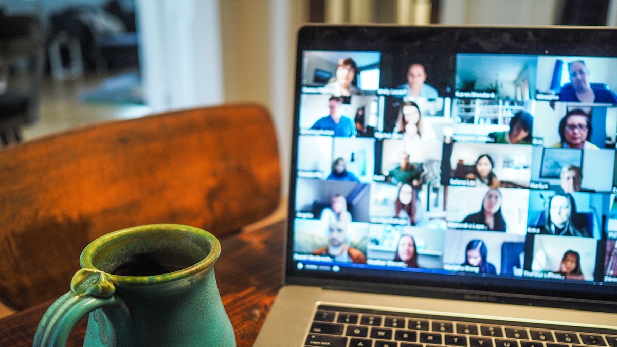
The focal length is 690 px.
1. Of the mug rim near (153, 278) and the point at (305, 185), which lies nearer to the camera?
The mug rim near (153, 278) sits closer.
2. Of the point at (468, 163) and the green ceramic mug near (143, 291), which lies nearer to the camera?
The green ceramic mug near (143, 291) sits closer.
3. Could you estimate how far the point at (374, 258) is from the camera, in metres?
About 0.588 metres.
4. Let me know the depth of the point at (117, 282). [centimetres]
About 40.5 centimetres from the camera.
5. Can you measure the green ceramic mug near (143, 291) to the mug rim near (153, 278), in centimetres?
About 1.1 centimetres.
